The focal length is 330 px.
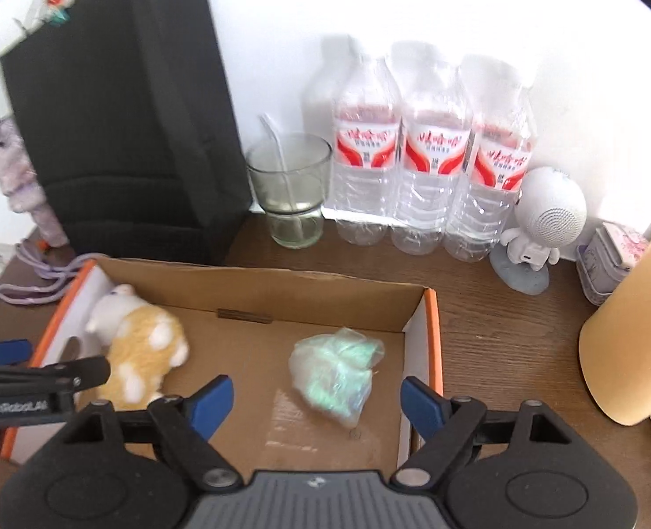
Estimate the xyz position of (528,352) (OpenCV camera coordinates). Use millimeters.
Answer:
(201, 80, 271)

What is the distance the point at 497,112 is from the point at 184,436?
0.31m

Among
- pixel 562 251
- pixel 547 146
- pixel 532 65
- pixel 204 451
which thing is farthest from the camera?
pixel 562 251

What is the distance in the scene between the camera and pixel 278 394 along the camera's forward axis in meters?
0.25

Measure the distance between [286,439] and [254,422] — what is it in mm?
30

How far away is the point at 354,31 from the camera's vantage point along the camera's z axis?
0.24 metres

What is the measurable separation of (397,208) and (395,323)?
0.12 m

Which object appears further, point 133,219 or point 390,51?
point 133,219

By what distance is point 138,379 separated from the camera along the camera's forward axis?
0.696ft

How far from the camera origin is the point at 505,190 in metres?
0.27

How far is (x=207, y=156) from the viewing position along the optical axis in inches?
11.38

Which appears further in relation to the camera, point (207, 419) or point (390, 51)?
point (390, 51)

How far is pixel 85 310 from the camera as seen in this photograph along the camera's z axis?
0.854 ft

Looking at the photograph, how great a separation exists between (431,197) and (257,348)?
21.5cm

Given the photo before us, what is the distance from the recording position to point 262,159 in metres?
0.33

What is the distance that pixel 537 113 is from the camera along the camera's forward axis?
9.82 inches

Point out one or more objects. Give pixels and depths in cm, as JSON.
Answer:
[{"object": "box", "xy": [272, 290], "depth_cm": 26.6}]

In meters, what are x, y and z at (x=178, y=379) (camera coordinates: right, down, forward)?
(-0.132, 0.101, 0.260)
